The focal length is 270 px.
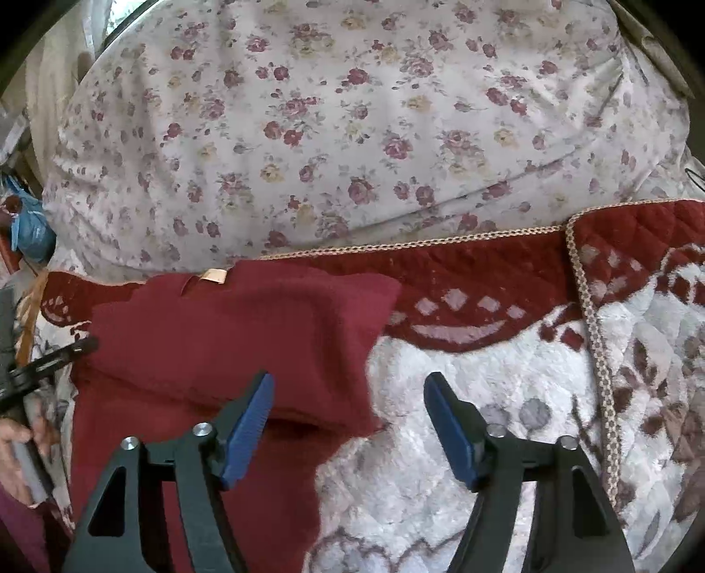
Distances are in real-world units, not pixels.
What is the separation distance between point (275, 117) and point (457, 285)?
0.273 meters

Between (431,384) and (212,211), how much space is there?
1.065ft

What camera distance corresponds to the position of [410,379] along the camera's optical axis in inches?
7.28

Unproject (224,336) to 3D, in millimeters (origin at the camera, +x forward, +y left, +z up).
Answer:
(226, 111, -30)

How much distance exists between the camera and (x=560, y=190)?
0.213 metres

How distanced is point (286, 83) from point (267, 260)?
0.221 m

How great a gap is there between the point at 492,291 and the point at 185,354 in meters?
0.298

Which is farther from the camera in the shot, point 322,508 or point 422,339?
point 422,339

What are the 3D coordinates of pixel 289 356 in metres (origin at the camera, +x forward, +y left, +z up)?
(0.187, 0.042, -0.037)

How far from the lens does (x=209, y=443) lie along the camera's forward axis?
0.065 metres

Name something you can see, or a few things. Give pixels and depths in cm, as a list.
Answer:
- large floral pillow (353, 124): 24.1 cm

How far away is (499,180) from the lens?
0.229 m

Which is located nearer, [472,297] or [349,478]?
[349,478]

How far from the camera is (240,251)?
1.075 ft

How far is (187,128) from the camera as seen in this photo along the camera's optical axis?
0.855ft

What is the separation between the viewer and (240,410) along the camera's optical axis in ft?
0.269

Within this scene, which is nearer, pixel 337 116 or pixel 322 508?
pixel 322 508

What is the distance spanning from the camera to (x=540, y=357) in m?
0.171
